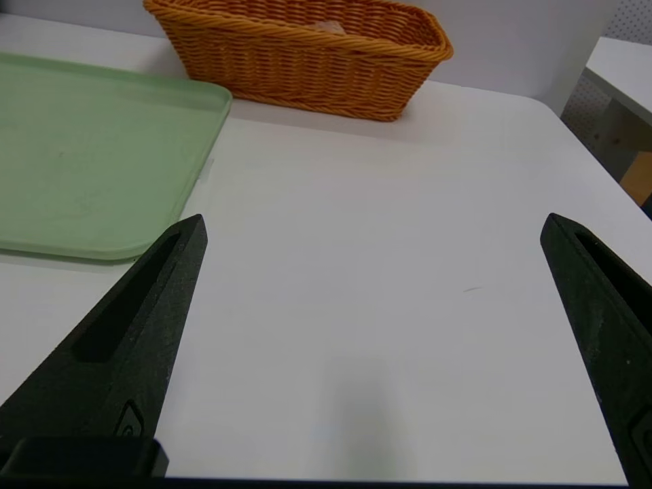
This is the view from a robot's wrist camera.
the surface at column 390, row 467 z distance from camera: 19 cm
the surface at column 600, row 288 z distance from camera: 9 cm
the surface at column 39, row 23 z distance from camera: 54 cm
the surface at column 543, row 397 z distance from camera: 23 cm
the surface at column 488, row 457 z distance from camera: 20 cm
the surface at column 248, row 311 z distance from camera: 25 cm
